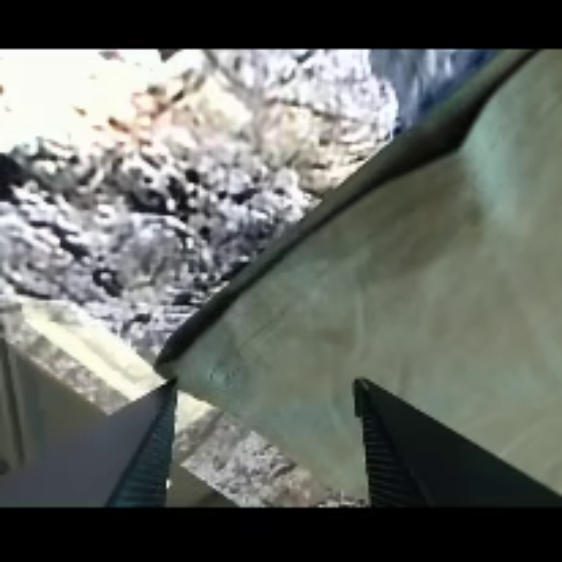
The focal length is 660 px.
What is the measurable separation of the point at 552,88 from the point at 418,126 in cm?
3.9

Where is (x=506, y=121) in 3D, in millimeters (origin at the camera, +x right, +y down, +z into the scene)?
(59, -42, 173)

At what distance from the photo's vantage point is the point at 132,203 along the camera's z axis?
0.154 meters

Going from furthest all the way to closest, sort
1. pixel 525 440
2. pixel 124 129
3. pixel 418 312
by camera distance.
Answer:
1. pixel 525 440
2. pixel 418 312
3. pixel 124 129

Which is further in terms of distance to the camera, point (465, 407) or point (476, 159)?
point (465, 407)

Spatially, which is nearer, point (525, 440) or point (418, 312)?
point (418, 312)

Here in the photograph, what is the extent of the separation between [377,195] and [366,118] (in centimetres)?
1.9

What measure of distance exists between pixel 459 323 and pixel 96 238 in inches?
4.71

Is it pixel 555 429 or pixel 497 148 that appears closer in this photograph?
pixel 497 148

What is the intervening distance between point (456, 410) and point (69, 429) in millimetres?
139

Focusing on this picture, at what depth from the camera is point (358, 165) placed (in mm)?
171

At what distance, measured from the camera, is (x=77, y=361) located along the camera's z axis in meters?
0.173

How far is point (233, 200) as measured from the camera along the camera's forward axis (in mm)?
162

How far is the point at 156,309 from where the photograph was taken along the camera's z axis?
0.172 metres

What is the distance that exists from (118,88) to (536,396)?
0.202 meters

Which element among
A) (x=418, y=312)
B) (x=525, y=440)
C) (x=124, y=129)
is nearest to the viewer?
(x=124, y=129)

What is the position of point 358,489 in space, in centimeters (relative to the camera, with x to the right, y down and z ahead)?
(2.9, 7.8, 24.4)

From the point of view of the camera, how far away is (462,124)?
16.9 centimetres

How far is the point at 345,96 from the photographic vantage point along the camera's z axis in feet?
0.518

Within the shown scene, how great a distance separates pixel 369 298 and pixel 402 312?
15 millimetres

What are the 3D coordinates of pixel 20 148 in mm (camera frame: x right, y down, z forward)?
(-55, -28, 138)

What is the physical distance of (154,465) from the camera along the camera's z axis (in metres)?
0.133

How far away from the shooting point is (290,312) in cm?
18.0
